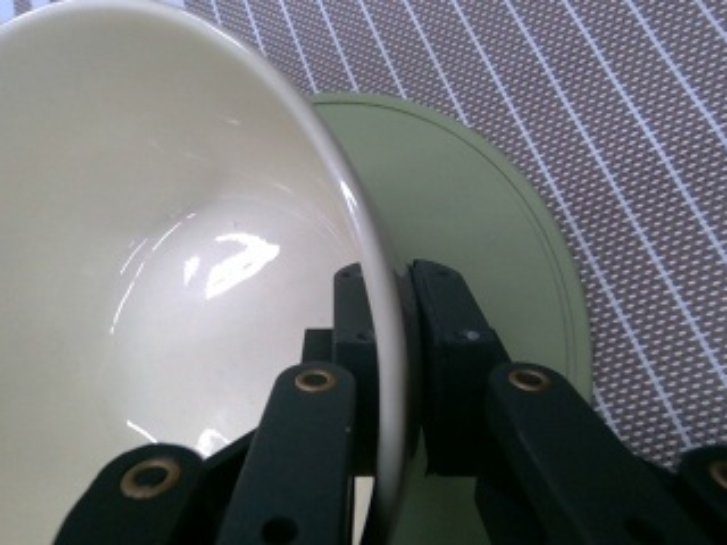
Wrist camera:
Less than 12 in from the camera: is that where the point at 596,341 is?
Yes
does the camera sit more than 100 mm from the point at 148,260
Yes
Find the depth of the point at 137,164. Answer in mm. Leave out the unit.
161
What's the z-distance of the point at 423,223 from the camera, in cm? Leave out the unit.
13.9
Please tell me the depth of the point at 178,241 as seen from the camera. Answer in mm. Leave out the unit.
172
